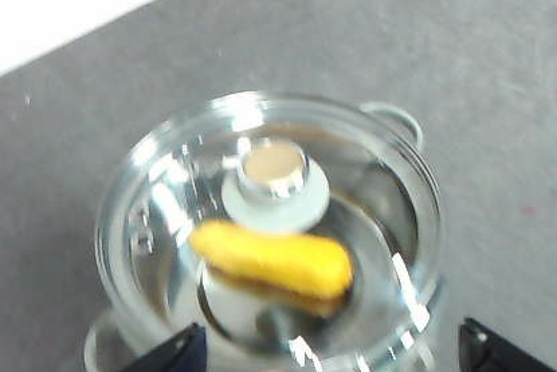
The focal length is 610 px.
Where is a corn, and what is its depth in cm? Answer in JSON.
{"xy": [309, 265], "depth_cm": 48.1}
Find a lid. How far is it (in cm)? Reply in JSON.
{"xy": [255, 160], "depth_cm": 38.9}
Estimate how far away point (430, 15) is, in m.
0.770
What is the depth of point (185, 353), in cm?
11.5
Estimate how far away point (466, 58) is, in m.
0.726
